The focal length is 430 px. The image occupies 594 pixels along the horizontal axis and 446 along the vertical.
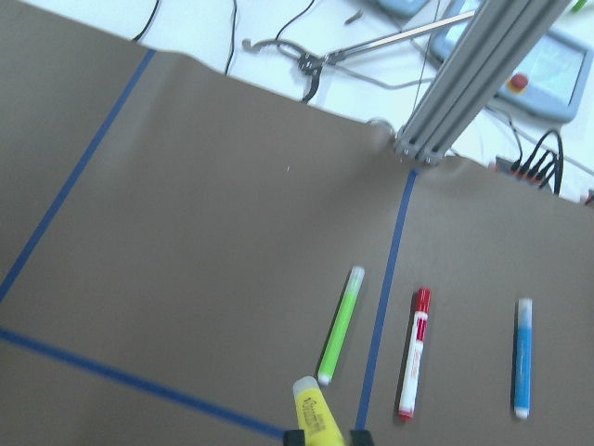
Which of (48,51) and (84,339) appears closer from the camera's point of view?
(84,339)

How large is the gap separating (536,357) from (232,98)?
1.676ft

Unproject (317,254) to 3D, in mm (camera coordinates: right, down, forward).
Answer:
(26, 36, 525)

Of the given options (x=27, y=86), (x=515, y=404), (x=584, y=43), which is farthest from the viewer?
(x=584, y=43)

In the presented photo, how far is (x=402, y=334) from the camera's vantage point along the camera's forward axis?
0.502 meters

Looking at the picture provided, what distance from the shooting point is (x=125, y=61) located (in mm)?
592

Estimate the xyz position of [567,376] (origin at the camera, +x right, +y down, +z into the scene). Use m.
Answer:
(0.324, 0.182, 0.513)

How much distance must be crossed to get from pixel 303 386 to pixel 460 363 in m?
0.344

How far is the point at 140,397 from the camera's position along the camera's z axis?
17.03 inches

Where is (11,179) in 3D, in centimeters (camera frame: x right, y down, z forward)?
(-33.3, -5.2, 50.1)

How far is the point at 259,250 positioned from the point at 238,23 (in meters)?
0.493

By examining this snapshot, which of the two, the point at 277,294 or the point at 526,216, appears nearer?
the point at 277,294

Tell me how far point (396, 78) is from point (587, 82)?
1.363 ft

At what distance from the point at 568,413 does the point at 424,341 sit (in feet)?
0.606

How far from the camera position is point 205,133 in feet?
1.860

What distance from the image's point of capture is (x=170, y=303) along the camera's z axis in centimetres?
47.4

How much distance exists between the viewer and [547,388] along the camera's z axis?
0.503m

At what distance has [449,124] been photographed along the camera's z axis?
52.9 cm

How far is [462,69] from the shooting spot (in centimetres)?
45.7

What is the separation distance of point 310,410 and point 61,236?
1.325ft

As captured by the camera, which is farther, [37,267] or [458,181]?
[458,181]

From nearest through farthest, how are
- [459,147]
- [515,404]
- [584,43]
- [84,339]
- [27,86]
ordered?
[84,339], [515,404], [27,86], [459,147], [584,43]

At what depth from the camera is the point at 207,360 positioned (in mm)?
457
